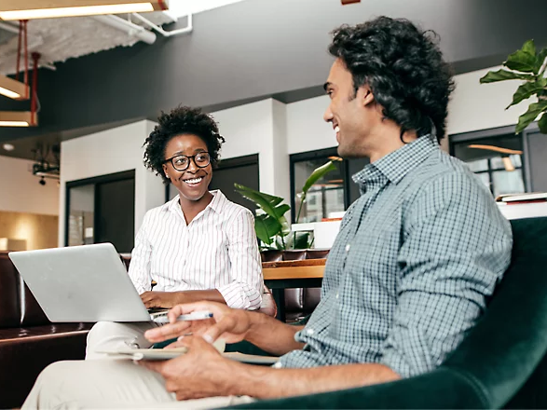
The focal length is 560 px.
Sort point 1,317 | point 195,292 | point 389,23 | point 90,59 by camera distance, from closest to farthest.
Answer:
point 389,23 < point 195,292 < point 1,317 < point 90,59

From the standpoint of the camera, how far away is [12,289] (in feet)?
9.64

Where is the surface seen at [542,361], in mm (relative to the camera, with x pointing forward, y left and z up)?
(909, -431, -250)

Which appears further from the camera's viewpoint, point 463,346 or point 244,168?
point 244,168

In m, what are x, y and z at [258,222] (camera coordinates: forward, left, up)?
(3.82, 0.10, -0.12)

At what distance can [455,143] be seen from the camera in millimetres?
5580

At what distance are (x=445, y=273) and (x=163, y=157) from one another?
1688mm

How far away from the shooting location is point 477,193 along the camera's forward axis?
0.93m

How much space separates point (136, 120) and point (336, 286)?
6243 millimetres

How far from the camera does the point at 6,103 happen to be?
7.96m

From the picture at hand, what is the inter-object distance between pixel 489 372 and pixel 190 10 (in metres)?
6.19

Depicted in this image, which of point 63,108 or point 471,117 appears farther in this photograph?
point 63,108

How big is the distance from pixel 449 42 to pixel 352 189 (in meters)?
1.80

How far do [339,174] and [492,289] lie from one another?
5326 mm

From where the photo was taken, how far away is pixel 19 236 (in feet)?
34.1

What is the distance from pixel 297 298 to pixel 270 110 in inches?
134

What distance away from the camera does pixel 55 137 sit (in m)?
7.90

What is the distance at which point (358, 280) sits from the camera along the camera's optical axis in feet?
3.33

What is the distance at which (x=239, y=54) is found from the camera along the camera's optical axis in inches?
239

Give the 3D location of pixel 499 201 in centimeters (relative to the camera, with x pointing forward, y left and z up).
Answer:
(274, -109, 2)

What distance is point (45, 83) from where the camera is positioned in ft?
24.7

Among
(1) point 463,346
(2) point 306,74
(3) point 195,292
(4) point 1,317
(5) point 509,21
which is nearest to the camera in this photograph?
(1) point 463,346

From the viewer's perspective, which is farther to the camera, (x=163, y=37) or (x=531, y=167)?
(x=163, y=37)
